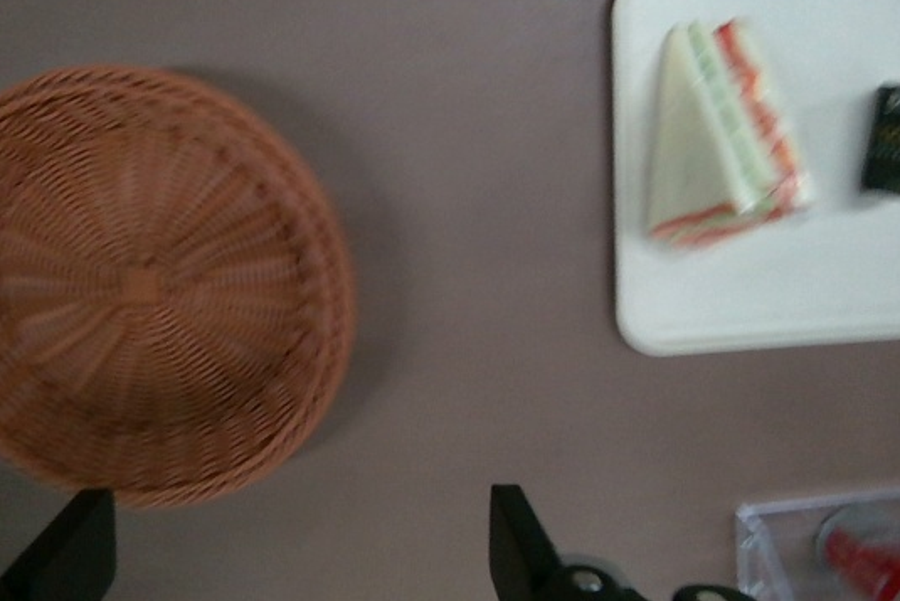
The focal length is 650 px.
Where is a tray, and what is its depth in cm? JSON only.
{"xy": [794, 292], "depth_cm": 45.9}
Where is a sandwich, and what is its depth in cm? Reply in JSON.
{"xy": [727, 140], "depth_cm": 38.9}
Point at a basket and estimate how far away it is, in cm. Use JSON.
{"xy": [121, 283], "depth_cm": 46.0}
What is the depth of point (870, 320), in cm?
46.2
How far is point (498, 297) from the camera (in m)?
0.467
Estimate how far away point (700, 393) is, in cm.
47.7
